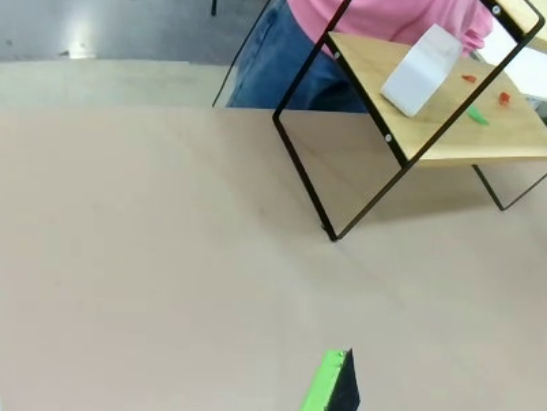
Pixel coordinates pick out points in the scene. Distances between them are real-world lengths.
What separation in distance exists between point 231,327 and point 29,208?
25.9cm

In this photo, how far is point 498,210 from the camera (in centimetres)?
92.9

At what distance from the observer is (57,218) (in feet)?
1.635

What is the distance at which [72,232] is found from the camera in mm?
502

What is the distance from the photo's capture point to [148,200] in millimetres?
587

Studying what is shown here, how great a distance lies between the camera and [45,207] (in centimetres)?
49.5

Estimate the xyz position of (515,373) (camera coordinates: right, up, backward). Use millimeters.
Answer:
(380, -260, -676)

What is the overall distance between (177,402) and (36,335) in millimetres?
153

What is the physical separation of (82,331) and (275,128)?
1.511 feet

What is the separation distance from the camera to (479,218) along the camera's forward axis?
87.7 centimetres

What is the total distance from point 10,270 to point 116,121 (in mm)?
270

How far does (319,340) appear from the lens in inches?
22.97

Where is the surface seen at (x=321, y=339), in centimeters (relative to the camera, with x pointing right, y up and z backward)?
(5.9, -16.4, -58.5)

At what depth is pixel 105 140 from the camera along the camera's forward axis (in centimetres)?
60.1

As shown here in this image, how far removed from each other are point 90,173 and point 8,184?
106mm

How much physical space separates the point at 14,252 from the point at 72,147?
6.72 inches

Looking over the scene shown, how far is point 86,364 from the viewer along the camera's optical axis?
16.57 inches

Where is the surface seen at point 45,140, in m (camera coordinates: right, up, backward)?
(-0.274, 0.081, -0.546)
